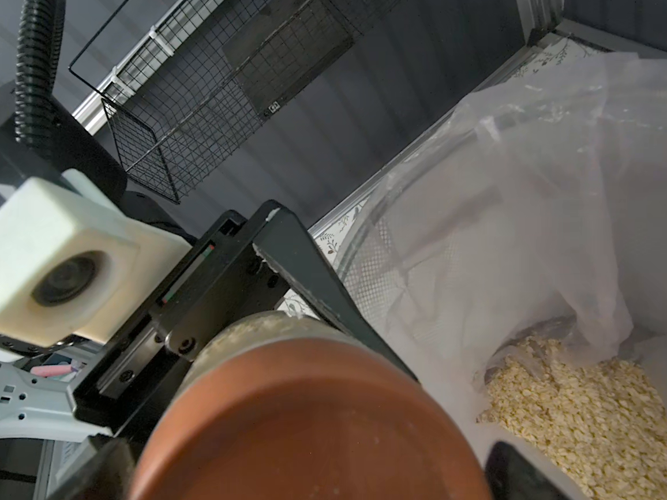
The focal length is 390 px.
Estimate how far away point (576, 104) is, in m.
0.192
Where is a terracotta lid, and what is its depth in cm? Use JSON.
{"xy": [308, 484], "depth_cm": 7.3}
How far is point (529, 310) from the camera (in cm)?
37.8
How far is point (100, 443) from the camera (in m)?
0.150
